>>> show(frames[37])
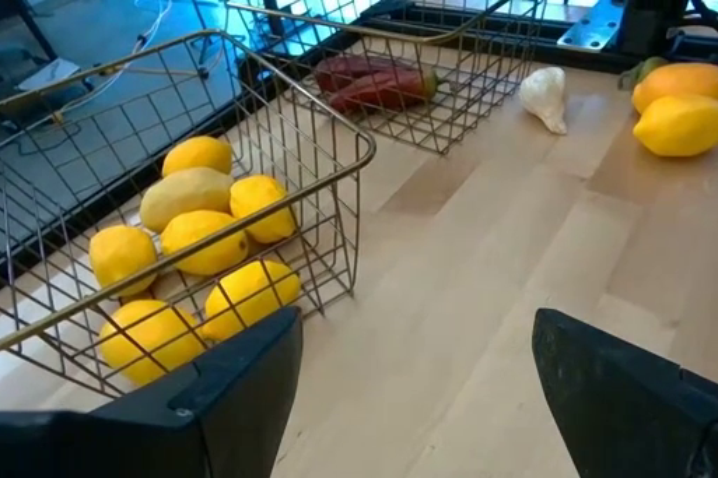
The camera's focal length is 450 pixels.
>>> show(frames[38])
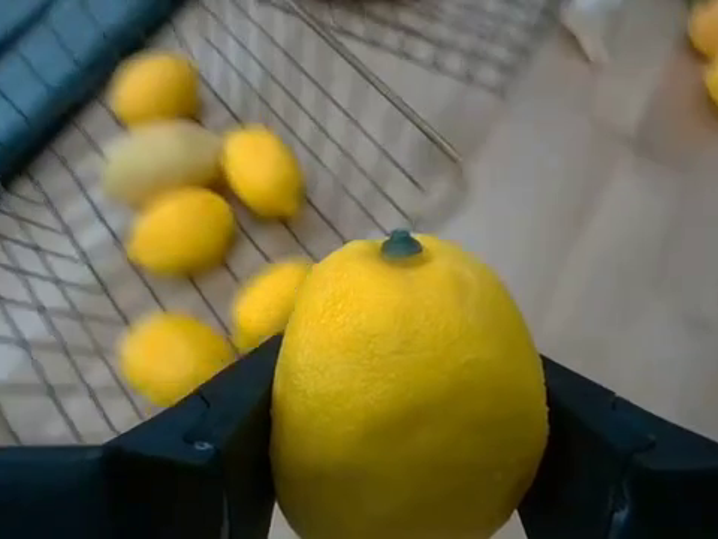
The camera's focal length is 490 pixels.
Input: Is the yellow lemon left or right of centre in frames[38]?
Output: Left
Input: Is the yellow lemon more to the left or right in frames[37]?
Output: Left
